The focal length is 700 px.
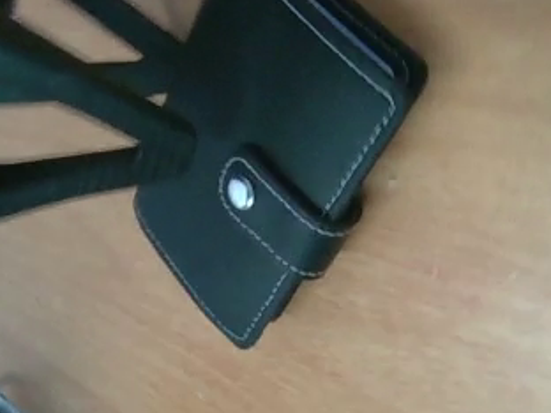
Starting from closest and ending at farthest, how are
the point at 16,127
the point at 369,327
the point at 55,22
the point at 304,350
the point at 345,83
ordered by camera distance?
the point at 345,83
the point at 369,327
the point at 304,350
the point at 55,22
the point at 16,127

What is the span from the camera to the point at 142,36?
223 mm

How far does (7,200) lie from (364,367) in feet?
0.363

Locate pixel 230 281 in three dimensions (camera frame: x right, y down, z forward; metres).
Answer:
(-0.014, 0.023, 0.213)

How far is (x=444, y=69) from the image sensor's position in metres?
0.166

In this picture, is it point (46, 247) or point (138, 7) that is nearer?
point (138, 7)

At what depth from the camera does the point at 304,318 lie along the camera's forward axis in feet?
0.715

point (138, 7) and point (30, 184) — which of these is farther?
point (138, 7)

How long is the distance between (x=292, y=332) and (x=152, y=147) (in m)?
0.079

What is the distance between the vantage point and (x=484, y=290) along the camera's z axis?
0.557 ft

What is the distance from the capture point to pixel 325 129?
0.579ft

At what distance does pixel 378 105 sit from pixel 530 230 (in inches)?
1.76

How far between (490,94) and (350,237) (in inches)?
2.28

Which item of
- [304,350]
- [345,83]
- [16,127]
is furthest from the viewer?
[16,127]

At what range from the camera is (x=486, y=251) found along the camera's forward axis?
0.168 meters

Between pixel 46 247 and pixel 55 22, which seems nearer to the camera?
pixel 55 22

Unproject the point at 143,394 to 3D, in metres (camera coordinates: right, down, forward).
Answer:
(-0.059, 0.084, 0.303)

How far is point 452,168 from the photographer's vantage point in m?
0.170

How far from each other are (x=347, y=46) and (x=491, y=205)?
51 millimetres

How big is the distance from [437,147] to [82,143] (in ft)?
0.566

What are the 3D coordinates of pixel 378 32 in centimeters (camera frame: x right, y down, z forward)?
(2.5, -4.1, 17.0)

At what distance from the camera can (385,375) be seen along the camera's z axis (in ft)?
0.652

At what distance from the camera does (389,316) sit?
19.3cm
